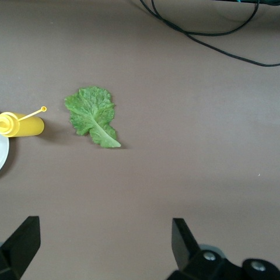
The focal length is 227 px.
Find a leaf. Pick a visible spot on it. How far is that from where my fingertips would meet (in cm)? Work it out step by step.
Where the fingertips would meet: at (107, 222), depth ~ 16.4 cm
Leaf: at (91, 115), depth ~ 54.1 cm
Ahead = object depth - fingertip depth = 54.1 - 16.4 = 37.7 cm
Right of the fingertips ~ -6.3 cm
Down from the fingertips ~ -12.0 cm
Straight-line distance = sqrt(ahead**2 + right**2 + down**2) = sqrt(37.7**2 + (-6.3)**2 + (-12.0)**2) = 40.1 cm
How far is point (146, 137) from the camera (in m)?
0.56
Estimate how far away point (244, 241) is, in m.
0.57
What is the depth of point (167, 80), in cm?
55.6
